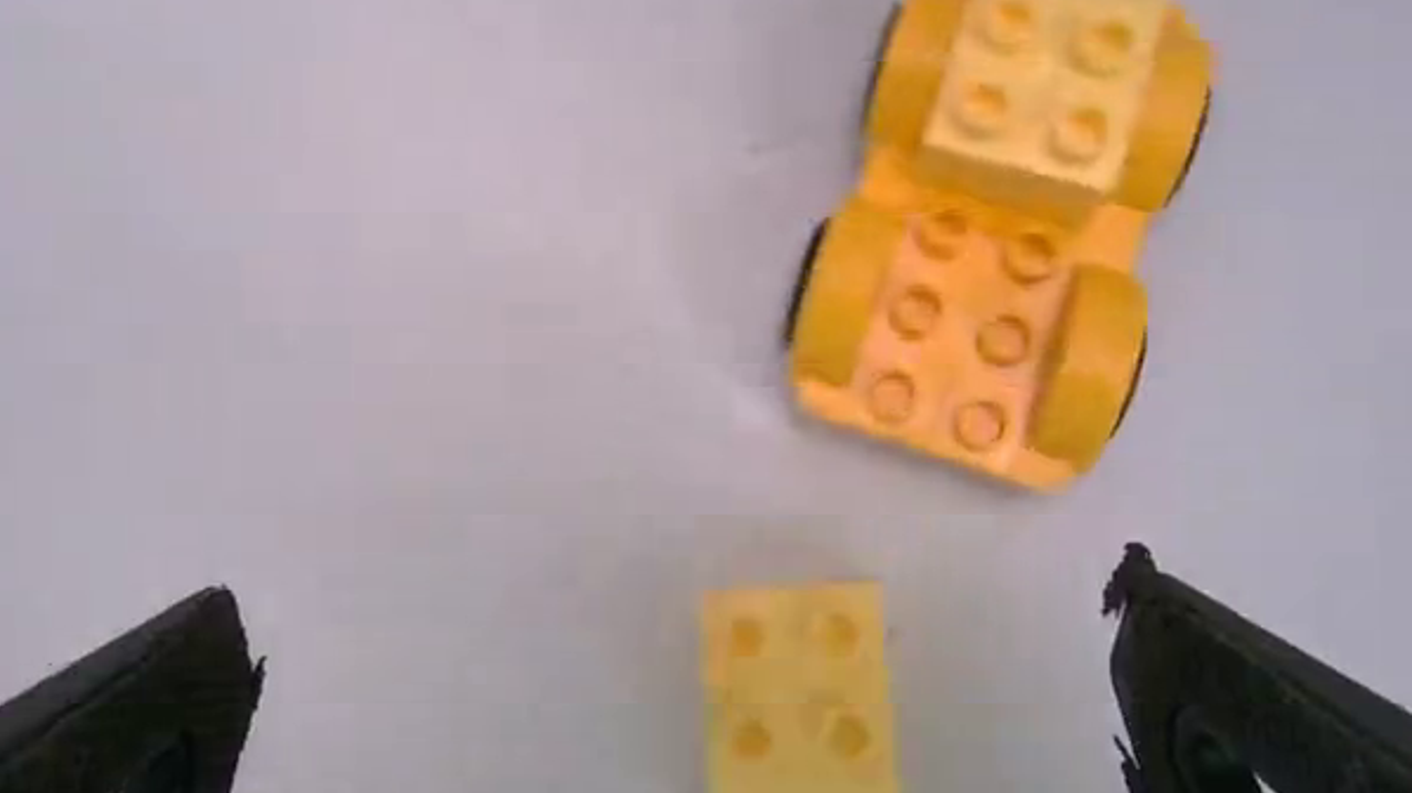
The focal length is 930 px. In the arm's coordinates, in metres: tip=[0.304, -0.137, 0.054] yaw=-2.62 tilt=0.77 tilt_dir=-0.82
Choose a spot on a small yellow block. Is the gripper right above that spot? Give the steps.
Small yellow block: at (801, 725)
Spot straight below the gripper: (767, 607)
Offset right in the image ~ 0.006 m
Offset up in the image ~ -0.018 m
Image right, in the arm's axes = (cos(yaw), sin(yaw)) = (cos(-2.62), sin(-2.62)) = (-0.867, -0.498)
Image up, in the arm's axes = (-sin(yaw), cos(yaw)) = (0.498, -0.867)
Move = offset right * image right + offset up * image up = 0.006 * (-0.867, -0.498) + (-0.018) * (0.498, -0.867) = (-0.014, 0.013) m
Goal = tip + move = (0.304, -0.137) + (-0.014, 0.013) = (0.290, -0.124) m
Length of the move = sqrt((-0.014)**2 + 0.013**2) = 0.019 m
Lined up (within 0.02 m)? 0.019 < 0.02, so yes
